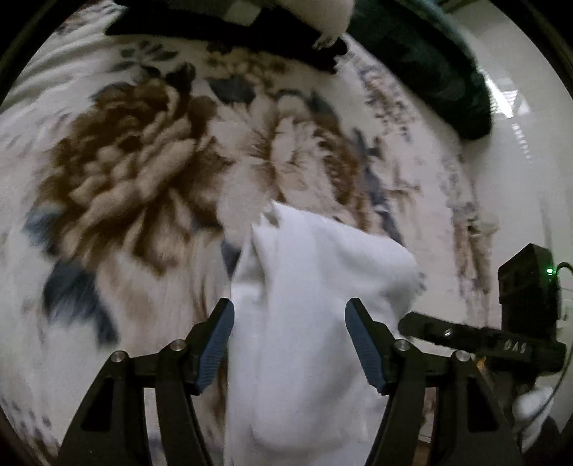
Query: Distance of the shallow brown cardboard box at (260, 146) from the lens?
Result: shallow brown cardboard box not found
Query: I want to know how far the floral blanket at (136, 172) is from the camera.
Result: 11.5 centimetres
